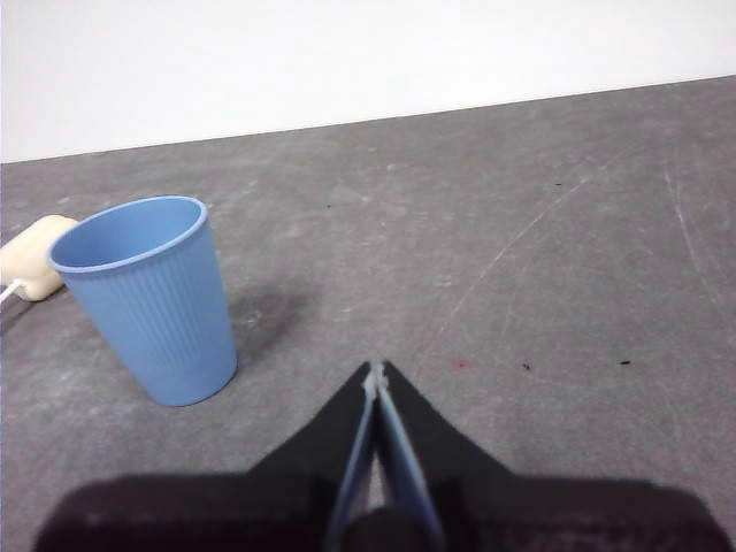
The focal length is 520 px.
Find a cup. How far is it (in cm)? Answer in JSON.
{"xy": [139, 267], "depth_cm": 25.2}
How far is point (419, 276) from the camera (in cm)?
38.8
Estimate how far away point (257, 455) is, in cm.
27.1
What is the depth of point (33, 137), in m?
0.81
